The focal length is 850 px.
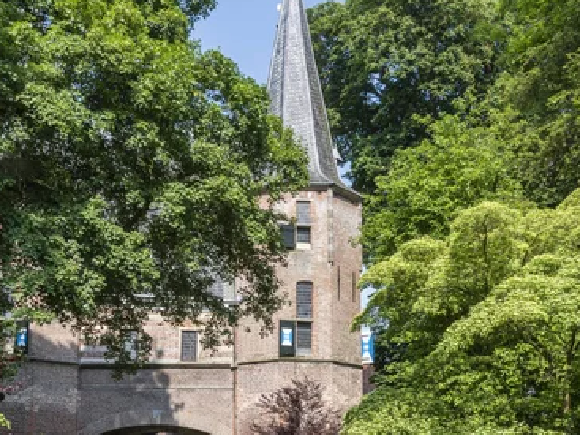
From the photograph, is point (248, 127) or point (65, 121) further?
point (248, 127)

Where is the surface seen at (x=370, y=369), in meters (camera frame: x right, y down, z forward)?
(3.35, 6.33, 35.55)

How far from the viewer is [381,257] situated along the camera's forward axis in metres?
21.2

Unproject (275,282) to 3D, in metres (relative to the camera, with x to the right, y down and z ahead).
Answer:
(-0.30, 1.35, 17.76)

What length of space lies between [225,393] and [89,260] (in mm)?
15504

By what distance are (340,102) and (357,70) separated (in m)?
1.59

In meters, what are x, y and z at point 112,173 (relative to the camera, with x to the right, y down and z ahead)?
(-3.00, -0.75, 14.35)

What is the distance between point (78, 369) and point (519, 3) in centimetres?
1769

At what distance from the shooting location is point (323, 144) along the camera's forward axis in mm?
28811

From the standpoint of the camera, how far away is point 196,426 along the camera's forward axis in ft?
91.7

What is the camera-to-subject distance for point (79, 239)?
44.1 ft

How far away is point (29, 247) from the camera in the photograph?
1274 centimetres

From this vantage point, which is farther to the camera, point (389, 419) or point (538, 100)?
point (538, 100)

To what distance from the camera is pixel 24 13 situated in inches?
565

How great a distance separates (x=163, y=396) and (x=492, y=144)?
14.0m

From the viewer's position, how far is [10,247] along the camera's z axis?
13.5 m

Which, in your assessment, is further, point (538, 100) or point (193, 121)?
point (538, 100)

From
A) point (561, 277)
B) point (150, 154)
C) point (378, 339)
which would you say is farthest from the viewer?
point (378, 339)

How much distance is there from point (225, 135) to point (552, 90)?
27.7ft

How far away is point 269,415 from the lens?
24900mm

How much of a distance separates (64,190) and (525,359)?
787cm

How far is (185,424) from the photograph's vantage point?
91.6 feet

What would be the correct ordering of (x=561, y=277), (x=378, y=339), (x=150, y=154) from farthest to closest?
(x=378, y=339), (x=150, y=154), (x=561, y=277)
